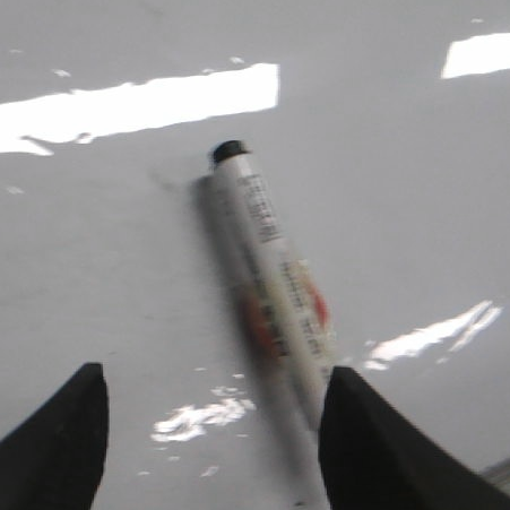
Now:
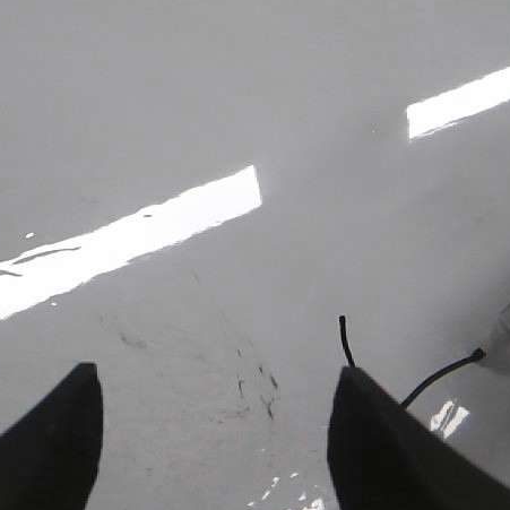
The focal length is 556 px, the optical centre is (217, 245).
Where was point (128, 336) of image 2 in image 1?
[154, 174]
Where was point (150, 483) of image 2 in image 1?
[147, 331]
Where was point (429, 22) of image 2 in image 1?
out of view
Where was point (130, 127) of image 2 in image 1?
out of view
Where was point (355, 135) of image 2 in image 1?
[449, 22]
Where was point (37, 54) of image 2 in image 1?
out of view
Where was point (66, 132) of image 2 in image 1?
out of view
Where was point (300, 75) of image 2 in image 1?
out of view
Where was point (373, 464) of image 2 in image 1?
on the gripper
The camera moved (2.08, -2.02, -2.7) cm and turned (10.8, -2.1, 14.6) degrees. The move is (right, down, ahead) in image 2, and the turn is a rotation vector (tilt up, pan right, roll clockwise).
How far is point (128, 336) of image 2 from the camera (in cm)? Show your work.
Match in image 1: (154, 174)
Lens distortion: small
Without the rotation = (154, 174) rotated by (-10.8, 2.1, -14.6) degrees = (172, 294)
Parallax in x = 172 - 128 = 44 px
Pixels from centre = 172 - 217 = -45 px
Depth = (focal length * move right - pixels from centre * move ahead) / parallax = (556 * 2.08 - (-45) * (-2.7)) / 44 = (1156.48 - 121.5) / 44 = 1034.98 / 44 = 23.5 cm
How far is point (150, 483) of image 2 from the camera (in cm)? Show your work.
Match in image 1: (147, 331)
Lens distortion: small
Without the rotation = (147, 331) rotated by (-10.8, 2.1, -14.6) degrees = (203, 455)
Parallax in x = 203 - 150 = 53 px
Pixels from centre = 203 - 217 = -14 px
Depth = (focal length * move right - pixels from centre * move ahead) / parallax = (556 * 2.08 - (-14) * (-2.7)) / 53 = (1156.48 - 37.8) / 53 = 1118.68 / 53 = 21.1 cm
